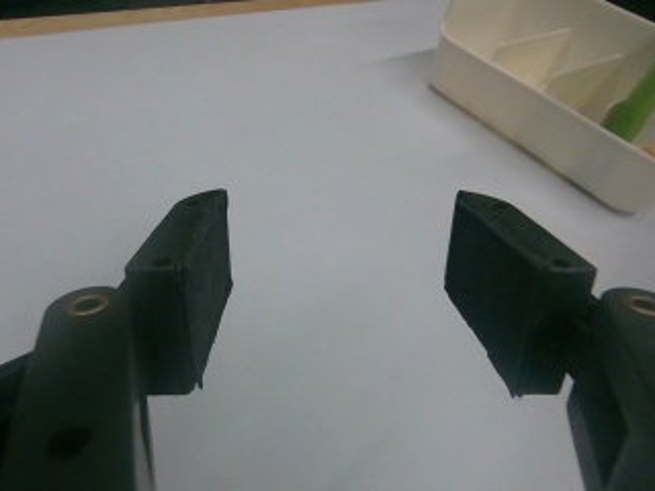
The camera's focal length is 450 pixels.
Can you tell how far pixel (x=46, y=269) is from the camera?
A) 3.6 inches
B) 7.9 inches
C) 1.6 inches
B
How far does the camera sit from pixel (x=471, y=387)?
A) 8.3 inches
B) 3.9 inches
A
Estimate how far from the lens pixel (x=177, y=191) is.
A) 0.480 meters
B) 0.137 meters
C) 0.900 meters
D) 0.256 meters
D
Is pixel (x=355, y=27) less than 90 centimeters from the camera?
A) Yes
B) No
A
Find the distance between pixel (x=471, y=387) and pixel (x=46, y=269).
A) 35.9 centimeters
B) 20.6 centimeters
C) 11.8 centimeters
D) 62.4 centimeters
B
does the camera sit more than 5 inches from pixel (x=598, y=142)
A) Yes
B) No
A
